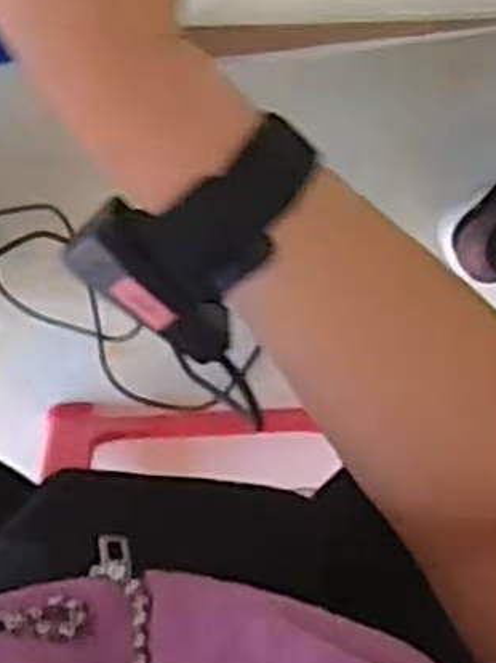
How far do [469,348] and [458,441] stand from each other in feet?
0.097

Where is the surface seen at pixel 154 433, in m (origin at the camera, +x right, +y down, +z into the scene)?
(-0.078, 0.082, 0.815)

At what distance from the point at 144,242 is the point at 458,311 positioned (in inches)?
4.38

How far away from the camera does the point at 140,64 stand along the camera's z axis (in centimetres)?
31.4

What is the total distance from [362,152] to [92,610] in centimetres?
59.6

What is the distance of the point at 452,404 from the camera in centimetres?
32.4

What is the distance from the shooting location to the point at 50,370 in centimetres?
87.7

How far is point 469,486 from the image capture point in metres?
0.324

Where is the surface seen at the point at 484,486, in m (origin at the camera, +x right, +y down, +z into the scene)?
(0.072, 0.047, 0.322)

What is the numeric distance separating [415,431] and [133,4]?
16.8cm

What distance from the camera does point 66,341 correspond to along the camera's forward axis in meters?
0.866

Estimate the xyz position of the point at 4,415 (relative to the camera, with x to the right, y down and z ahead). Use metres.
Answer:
(-0.221, 0.075, 0.877)

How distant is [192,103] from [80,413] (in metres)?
0.576

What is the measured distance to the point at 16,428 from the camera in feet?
2.894

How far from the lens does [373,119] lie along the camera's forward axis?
831 mm

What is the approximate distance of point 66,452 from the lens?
2.576 feet

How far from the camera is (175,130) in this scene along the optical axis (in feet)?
1.041

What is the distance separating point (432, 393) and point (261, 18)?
17.0cm
